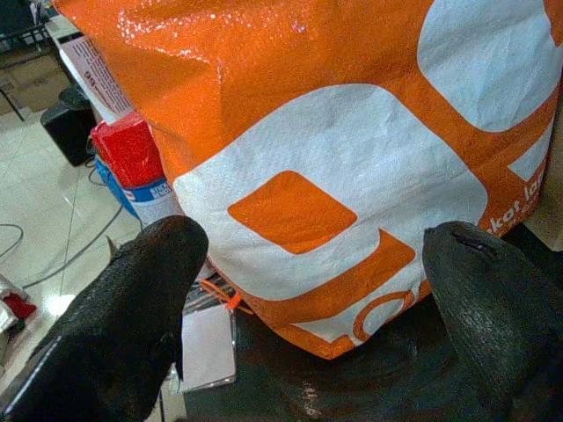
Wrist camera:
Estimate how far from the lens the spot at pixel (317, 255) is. 23.2 centimeters
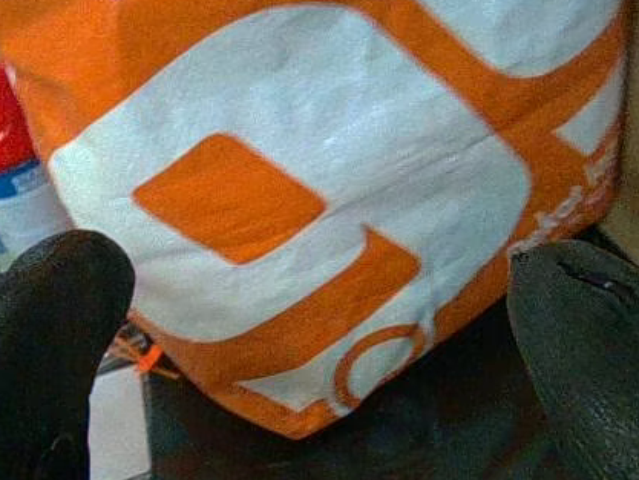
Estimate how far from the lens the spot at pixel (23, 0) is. 20.9 centimeters
